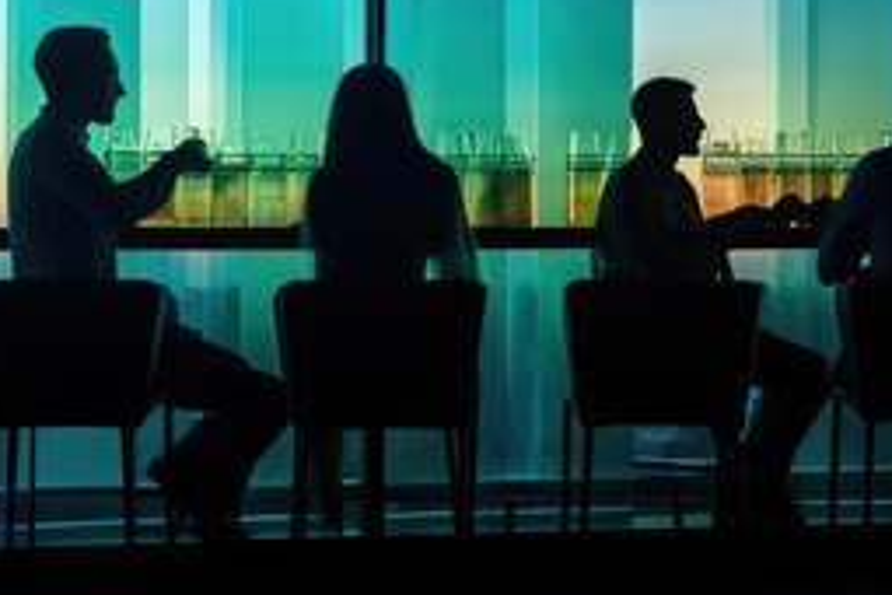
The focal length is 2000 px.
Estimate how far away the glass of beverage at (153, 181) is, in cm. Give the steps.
Edge pixels: (127, 206), (190, 155)
Physical size ≈ 23.8 cm
Size in the image = √((190 − 127)² + (206 − 155)²) = 81 px
Depth = focal length × physical size / size in the image = 2000 × 23.8 / 81 = 587.7 cm
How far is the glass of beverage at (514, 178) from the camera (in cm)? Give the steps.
Edge pixels: (512, 132), (510, 226)
Physical size ≈ 27.6 cm
Size in the image = √((512 − 510)² + (226 − 132)²) = 94 px
Depth = focal length × physical size / size in the image = 2000 × 27.6 / 94 = 587.2 cm
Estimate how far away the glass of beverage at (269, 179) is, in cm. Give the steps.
Edge pixels: (271, 134), (271, 225)
Physical size ≈ 26.6 cm
Size in the image = 225 − 134 = 91 px
Depth = focal length × physical size / size in the image = 2000 × 26.6 / 91 = 584.6 cm
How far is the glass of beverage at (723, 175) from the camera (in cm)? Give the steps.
Edge pixels: (713, 136), (725, 211)
Physical size ≈ 23.3 cm
Size in the image = √((725 − 713)² + (211 − 136)²) = 76 px
Depth = focal length × physical size / size in the image = 2000 × 23.3 / 76 = 613.2 cm
